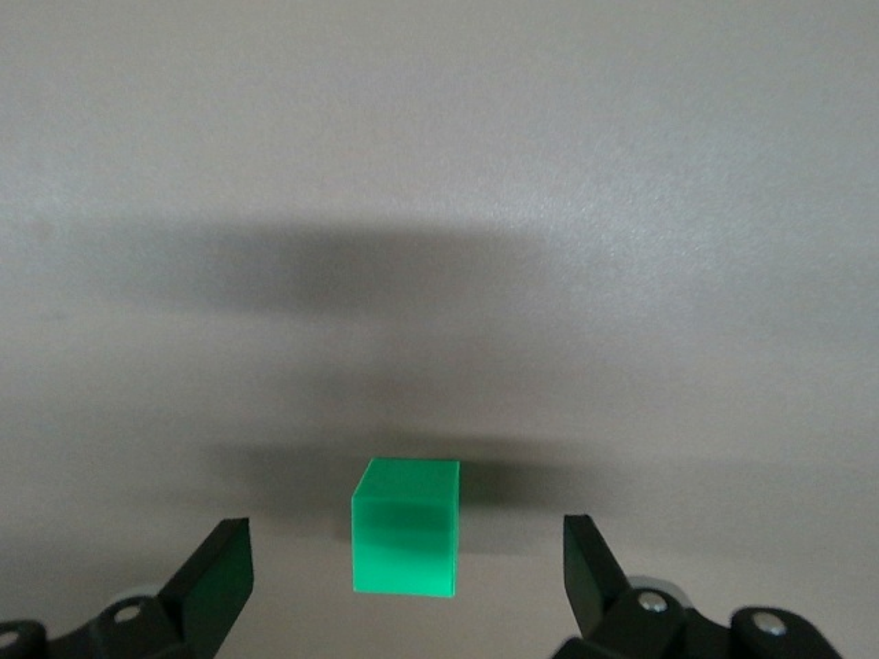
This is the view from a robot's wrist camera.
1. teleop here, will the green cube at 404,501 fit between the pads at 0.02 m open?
No.
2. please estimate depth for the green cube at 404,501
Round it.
18 cm.
